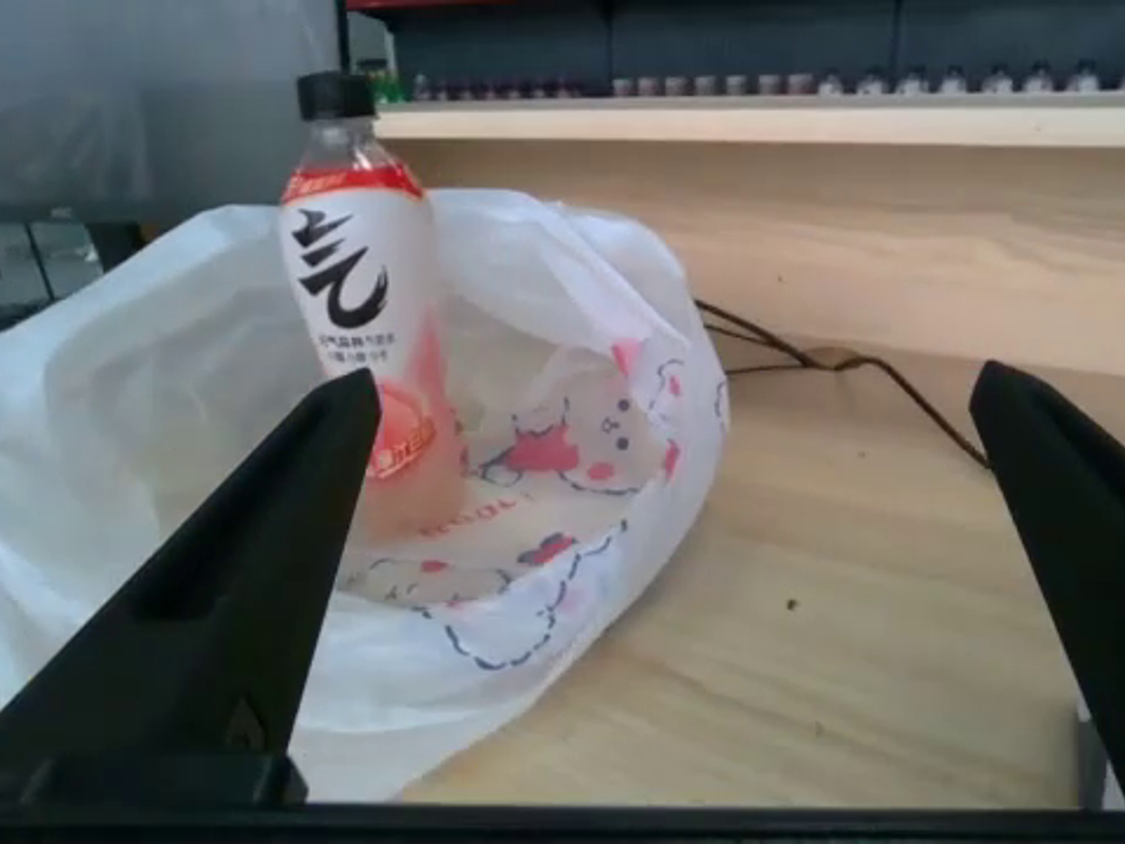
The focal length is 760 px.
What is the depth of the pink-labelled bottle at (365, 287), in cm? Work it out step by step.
Actual size ~ 20.6 cm
Endpoints: (330, 73), (407, 533)
Size in pixels = sqrt((407 - 330)**2 + (533 - 73)**2) = 466 px
Depth = focal length * actual size / size in pixels = 760 * 20.6 / 466 = 33.6 cm
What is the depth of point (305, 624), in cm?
9.2
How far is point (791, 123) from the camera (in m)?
0.433
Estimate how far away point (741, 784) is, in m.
0.242
